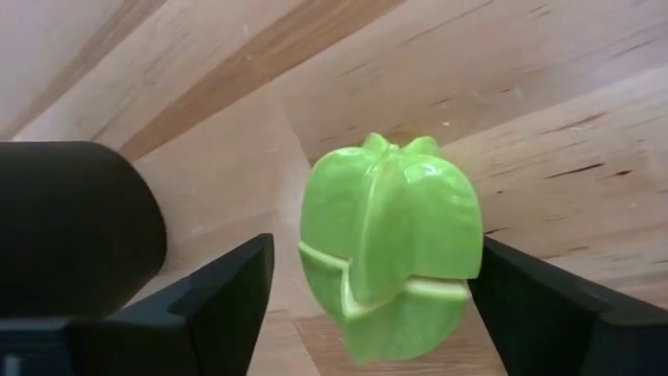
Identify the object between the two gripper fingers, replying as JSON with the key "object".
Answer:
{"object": "glossy light green object with ribbed, overlapping sections"}
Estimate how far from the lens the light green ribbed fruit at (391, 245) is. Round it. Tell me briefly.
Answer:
About 0.08 m from the camera.
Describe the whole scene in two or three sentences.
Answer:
A glossy light green object with raised, overlapping sections sits between two dark gripper fingers. Below it is a wooden surface made of light and darker brown planks with a visible grain. A dark, rounded shape also shows at the left edge.
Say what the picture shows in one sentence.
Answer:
The picture shows a shiny green object between dark gripper fingers above a wooden surface.
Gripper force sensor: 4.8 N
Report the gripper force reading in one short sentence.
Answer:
The gripper force reading is 4.8 N.
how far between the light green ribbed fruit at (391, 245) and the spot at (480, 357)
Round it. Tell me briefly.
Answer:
About 0.08 m, straight-line.
